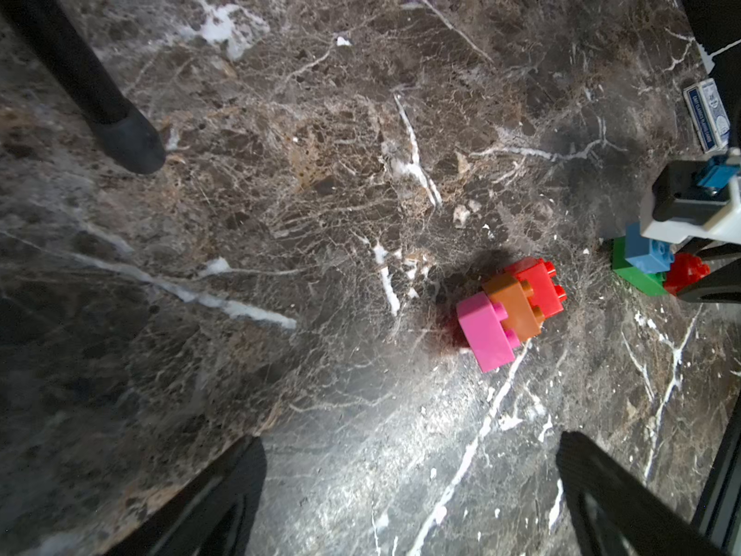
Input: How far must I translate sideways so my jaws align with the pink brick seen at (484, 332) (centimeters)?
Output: About 4.1 centimeters right.
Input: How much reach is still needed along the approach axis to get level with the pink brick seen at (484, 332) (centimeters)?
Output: Looks like 7.2 centimeters.
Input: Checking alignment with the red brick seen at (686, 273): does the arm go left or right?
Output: Pretty sure it's right.
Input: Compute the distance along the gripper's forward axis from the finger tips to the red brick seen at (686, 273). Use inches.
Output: About 7.3 inches.
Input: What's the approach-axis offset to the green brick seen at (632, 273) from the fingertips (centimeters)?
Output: Looks like 18.9 centimeters.
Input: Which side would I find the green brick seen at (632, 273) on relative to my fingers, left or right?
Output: right
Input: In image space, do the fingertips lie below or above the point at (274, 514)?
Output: In the picture, the fingertips are above the point at (274, 514).
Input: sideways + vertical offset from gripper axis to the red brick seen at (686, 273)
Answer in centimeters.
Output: To line the gripper up with the red brick seen at (686, 273) in its own frame, it should move 25.1 centimeters right and 4.1 centimeters down.
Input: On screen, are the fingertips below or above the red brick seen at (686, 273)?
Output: In the image, the fingertips are below the red brick seen at (686, 273).
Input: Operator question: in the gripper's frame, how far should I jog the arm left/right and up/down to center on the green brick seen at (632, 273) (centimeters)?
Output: Move the gripper 20.5 centimeters right and 4.3 centimeters down.
